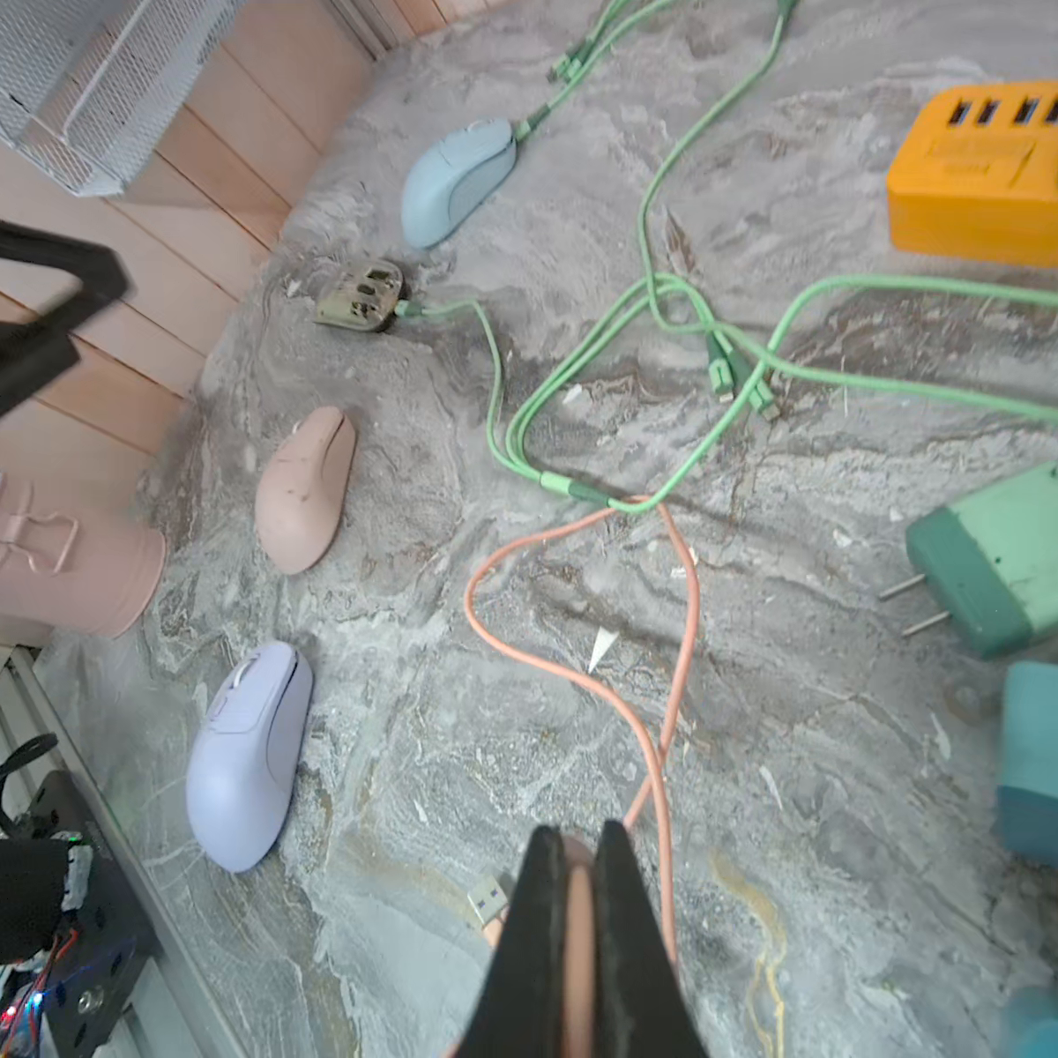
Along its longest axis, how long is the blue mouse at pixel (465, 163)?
about 0.104 metres
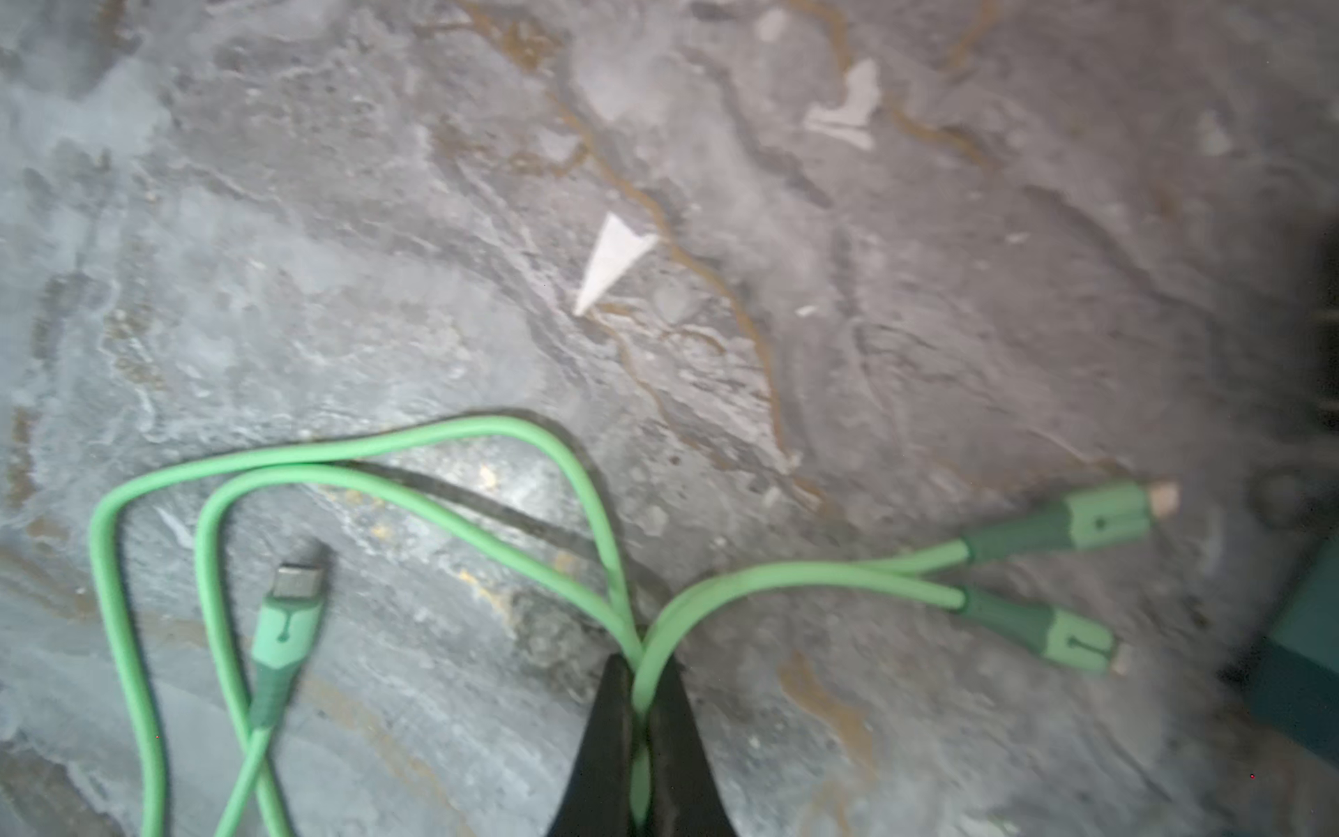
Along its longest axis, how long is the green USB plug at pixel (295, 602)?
about 0.040 metres
